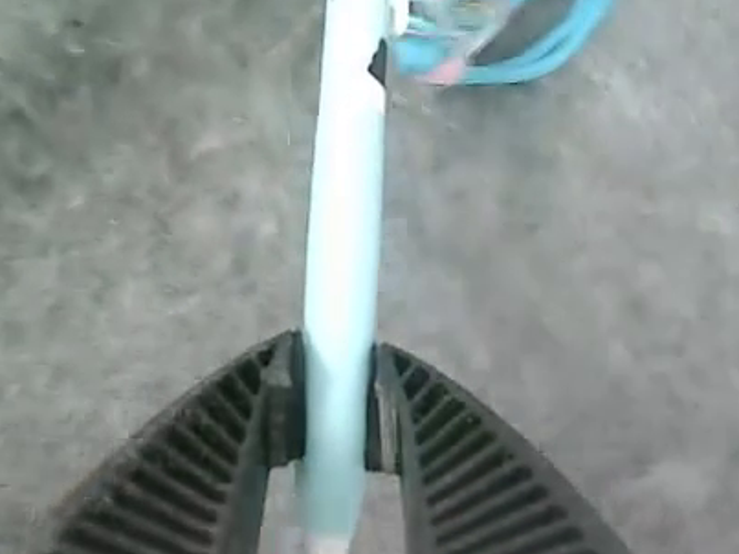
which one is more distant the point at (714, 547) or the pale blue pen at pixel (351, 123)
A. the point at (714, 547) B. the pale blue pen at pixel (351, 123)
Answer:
A. the point at (714, 547)
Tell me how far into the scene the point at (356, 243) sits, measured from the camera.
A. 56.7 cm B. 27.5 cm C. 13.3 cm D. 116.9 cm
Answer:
C. 13.3 cm
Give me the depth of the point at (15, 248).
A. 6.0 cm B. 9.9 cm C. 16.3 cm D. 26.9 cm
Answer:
D. 26.9 cm
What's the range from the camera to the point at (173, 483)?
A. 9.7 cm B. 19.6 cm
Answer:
A. 9.7 cm
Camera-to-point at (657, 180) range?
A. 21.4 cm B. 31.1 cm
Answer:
B. 31.1 cm
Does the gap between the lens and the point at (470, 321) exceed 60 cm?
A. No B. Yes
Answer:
A. No
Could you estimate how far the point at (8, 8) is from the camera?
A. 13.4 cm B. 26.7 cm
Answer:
B. 26.7 cm
